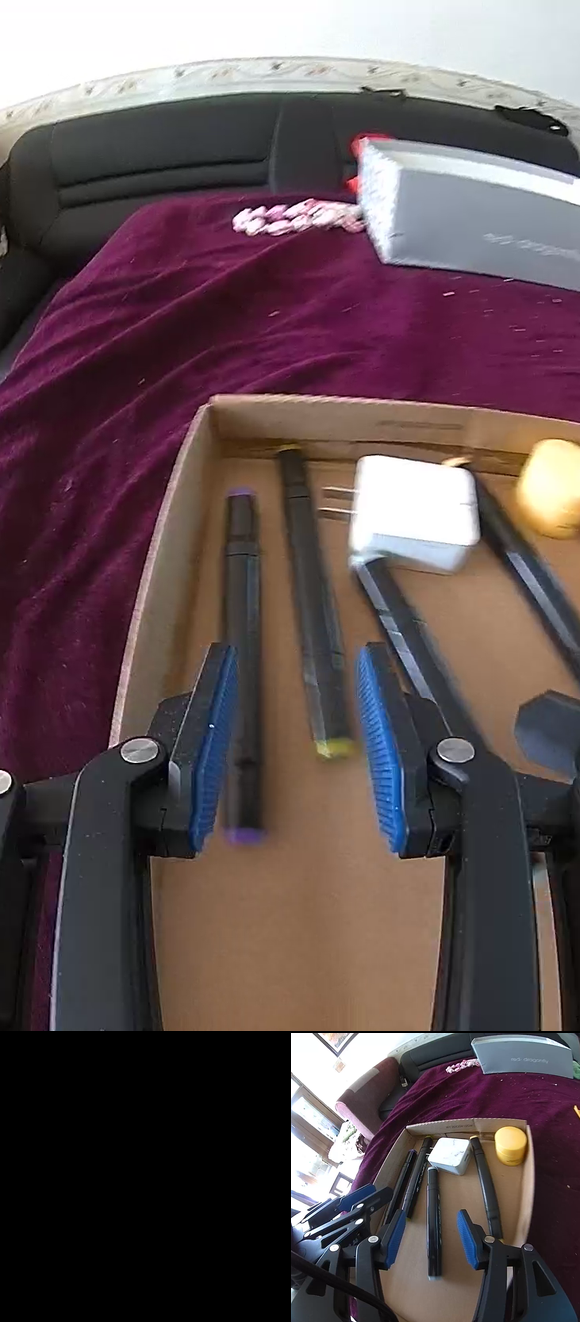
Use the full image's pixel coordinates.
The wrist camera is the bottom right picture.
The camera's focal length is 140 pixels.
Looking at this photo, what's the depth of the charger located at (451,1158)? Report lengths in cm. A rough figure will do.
17 cm
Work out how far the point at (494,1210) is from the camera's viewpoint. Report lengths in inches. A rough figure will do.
5 in
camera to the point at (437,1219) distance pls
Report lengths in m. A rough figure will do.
0.15 m
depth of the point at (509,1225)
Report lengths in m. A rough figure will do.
0.12 m
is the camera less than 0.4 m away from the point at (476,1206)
yes
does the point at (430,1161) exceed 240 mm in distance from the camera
no
